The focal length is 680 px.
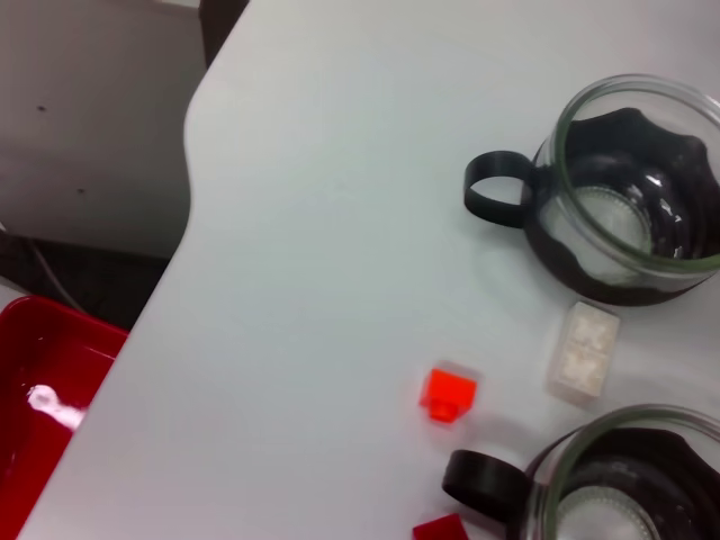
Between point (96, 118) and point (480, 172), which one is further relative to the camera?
point (96, 118)

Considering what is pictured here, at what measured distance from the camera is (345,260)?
10.01 inches

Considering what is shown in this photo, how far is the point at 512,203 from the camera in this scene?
272 millimetres

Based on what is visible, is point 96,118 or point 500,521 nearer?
point 500,521

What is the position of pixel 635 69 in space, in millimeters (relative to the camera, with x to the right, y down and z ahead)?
(119, -90, 305)

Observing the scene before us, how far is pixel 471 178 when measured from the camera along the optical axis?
23.9cm

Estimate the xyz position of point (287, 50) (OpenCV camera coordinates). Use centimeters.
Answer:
(-3.4, -9.4, 28.9)

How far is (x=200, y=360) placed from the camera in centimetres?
23.4

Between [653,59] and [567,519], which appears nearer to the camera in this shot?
[567,519]

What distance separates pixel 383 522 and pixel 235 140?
0.152m

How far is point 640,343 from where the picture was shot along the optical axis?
0.832ft

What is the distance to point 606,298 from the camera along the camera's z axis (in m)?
0.244

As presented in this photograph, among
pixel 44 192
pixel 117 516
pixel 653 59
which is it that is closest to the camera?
pixel 117 516

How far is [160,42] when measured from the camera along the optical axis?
0.566 metres

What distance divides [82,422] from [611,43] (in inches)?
10.50

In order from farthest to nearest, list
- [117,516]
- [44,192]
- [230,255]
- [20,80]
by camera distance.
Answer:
[44,192] > [20,80] > [230,255] > [117,516]

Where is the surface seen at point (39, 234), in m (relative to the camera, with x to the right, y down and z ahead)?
(-0.441, -0.051, 0.926)

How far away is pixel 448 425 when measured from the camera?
0.234m

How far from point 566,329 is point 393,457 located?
0.256ft

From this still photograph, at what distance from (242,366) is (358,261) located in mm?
57

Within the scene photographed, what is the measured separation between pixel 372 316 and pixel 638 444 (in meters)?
0.096

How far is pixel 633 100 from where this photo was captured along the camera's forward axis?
245 mm

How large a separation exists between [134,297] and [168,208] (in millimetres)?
206
